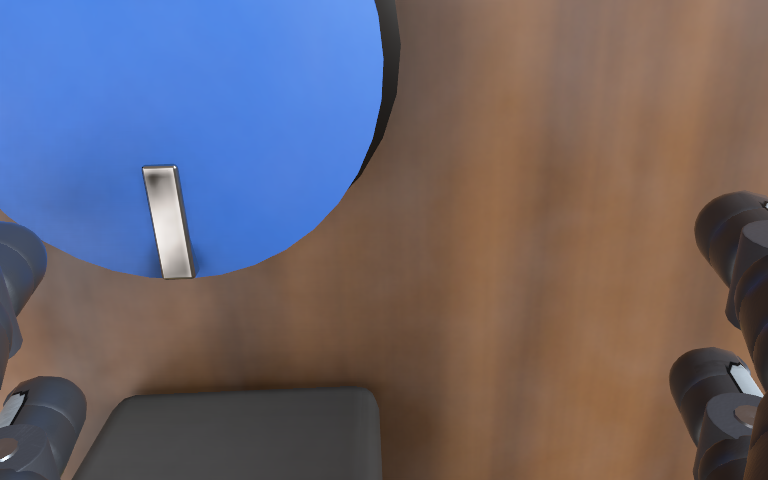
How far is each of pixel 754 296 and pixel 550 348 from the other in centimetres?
12.2

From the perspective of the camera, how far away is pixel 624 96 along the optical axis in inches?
7.05

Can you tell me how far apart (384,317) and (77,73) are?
116 mm

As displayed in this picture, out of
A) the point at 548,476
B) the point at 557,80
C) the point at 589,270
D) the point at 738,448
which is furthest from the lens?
the point at 548,476

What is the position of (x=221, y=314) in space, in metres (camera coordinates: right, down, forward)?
(-0.053, 0.024, 0.204)

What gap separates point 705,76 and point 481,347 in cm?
10.7

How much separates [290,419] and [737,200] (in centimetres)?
13.8

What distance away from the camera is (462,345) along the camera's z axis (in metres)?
0.211

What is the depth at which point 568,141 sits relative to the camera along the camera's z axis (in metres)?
0.184

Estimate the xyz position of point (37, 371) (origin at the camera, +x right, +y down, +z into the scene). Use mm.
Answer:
(-117, 44, 211)

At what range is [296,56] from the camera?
0.422 ft

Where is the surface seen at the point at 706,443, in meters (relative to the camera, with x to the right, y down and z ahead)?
(0.061, 0.039, 0.119)

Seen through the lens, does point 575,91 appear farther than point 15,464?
Yes

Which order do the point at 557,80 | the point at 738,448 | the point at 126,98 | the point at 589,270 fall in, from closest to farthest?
the point at 738,448, the point at 126,98, the point at 557,80, the point at 589,270

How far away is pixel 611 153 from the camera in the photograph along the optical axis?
186 millimetres

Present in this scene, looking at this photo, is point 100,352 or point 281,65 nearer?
point 281,65

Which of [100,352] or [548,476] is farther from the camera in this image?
[548,476]

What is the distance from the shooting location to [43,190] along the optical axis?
13.9 cm

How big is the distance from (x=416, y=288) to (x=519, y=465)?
84 mm

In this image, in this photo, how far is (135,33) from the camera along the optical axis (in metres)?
0.126

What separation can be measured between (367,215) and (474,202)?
0.108ft

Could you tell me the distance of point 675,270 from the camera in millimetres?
201

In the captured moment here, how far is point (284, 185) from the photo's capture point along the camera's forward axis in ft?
0.457
